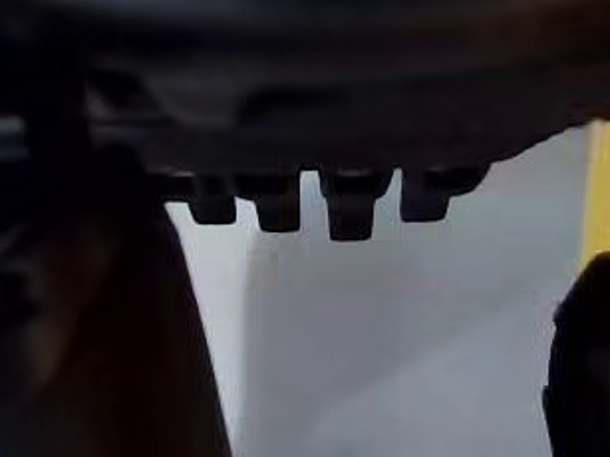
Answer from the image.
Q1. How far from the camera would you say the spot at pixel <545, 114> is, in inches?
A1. 2.5 in

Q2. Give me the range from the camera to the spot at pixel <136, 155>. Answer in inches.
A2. 2.3 in

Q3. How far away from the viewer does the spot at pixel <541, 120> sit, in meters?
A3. 0.063 m

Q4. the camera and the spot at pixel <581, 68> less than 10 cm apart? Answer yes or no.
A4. yes

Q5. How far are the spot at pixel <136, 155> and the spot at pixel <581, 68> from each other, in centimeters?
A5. 4.2 cm

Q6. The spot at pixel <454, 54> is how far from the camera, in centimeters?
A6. 5.3 cm

